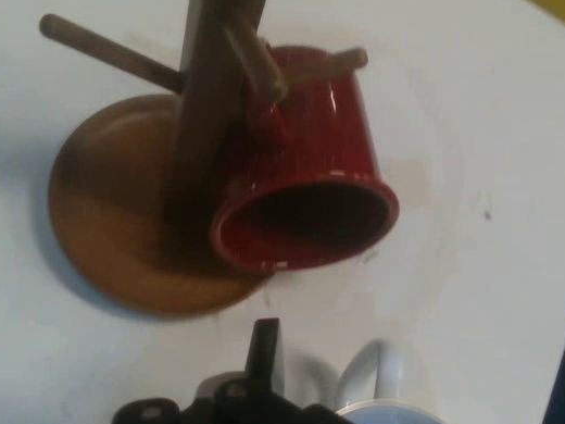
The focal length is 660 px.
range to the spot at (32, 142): 40.9 centimetres
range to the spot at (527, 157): 52.1 centimetres
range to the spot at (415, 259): 45.2 centimetres
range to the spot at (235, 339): 39.3 centimetres
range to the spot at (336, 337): 41.1 centimetres
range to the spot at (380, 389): 32.9 centimetres
